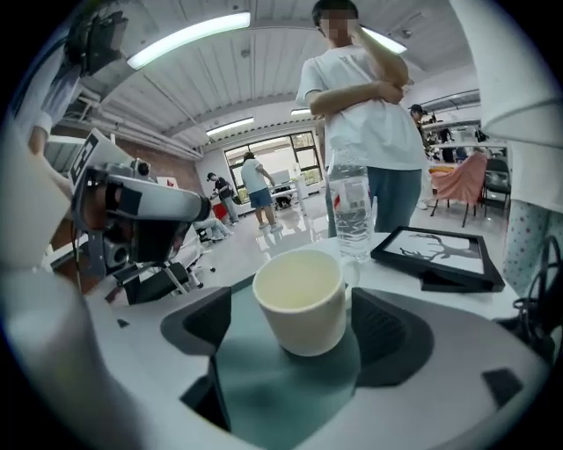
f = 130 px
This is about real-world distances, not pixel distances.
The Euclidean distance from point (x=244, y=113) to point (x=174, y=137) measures 6ft.
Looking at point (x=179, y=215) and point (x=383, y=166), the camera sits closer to point (x=179, y=215).
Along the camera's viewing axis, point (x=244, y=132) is 13ft out.
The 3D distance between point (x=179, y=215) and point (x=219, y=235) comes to 10ft.
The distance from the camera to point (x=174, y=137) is 8ft.
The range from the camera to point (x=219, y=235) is 9ft.
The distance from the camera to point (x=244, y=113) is 9ft.
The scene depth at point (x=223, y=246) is 8ft.
